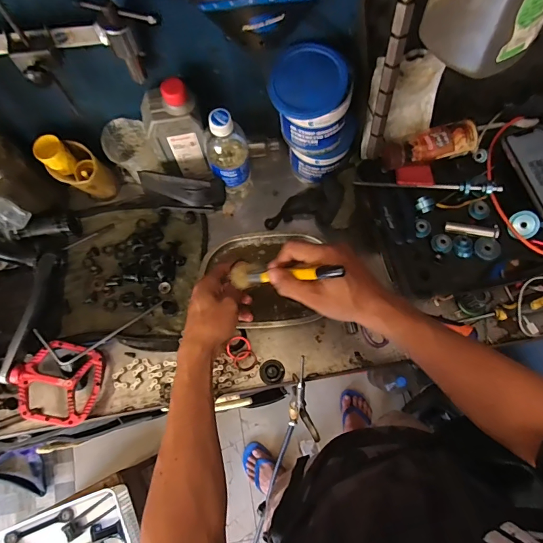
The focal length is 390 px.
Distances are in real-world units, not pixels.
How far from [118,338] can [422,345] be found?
44.4cm

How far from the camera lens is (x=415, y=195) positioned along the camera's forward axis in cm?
60.9

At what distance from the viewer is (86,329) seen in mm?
618

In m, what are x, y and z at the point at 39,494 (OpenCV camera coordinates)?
(-0.779, 0.757, 1.289)

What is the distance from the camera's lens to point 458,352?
0.389m

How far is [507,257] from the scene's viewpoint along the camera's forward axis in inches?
24.85

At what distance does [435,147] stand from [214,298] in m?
0.396

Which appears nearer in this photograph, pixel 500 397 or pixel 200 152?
pixel 500 397

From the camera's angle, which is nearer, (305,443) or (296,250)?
(296,250)

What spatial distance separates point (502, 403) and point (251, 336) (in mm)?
360

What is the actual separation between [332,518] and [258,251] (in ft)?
1.320

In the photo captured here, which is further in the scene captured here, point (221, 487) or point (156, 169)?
point (156, 169)

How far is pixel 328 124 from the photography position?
1.744 ft

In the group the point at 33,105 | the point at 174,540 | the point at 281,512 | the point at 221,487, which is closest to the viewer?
the point at 174,540

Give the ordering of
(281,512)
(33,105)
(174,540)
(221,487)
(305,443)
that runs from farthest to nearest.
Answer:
1. (305,443)
2. (33,105)
3. (281,512)
4. (221,487)
5. (174,540)

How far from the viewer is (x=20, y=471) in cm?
131.5

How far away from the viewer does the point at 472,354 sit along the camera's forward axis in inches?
15.12

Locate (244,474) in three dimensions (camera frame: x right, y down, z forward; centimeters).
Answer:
(-9.2, 71.7, 129.8)

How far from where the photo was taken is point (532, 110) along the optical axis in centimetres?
59.4

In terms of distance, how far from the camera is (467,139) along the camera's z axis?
0.590 m

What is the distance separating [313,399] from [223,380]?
0.886 metres

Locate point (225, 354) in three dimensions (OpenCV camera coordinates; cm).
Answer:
(-6.8, 13.0, 58.6)

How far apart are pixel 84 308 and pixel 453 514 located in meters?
0.569
